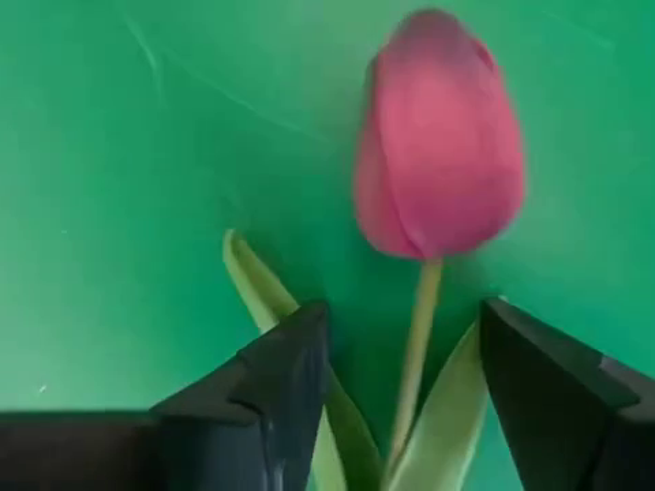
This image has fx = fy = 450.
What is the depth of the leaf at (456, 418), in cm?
10.7
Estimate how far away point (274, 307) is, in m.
0.106
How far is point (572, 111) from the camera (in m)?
0.105
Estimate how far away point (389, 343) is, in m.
0.110
